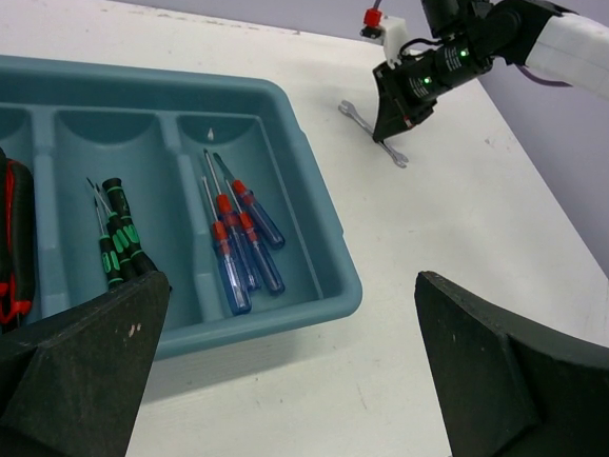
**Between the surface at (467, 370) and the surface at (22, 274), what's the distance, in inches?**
~13.8 in.

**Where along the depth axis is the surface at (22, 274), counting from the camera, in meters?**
~0.329 m.

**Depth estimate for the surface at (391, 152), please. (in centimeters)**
~65.9 cm.

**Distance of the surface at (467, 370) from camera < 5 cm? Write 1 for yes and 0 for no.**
0

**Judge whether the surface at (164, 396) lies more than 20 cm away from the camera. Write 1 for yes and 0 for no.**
1

